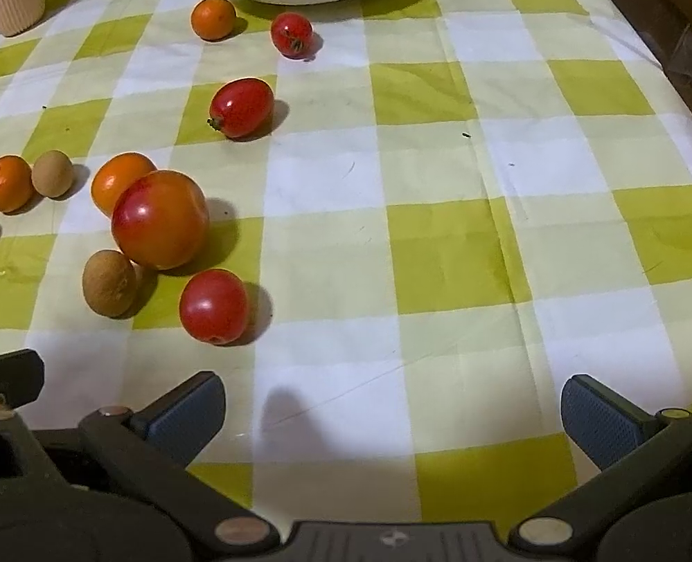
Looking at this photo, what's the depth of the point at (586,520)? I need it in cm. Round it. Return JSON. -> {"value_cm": 6}
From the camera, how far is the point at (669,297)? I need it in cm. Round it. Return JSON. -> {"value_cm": 20}
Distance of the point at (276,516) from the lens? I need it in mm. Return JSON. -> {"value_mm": 164}
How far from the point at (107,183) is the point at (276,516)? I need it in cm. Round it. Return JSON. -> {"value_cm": 17}
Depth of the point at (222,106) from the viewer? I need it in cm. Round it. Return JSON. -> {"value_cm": 25}
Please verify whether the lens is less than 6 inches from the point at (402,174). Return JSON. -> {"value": false}
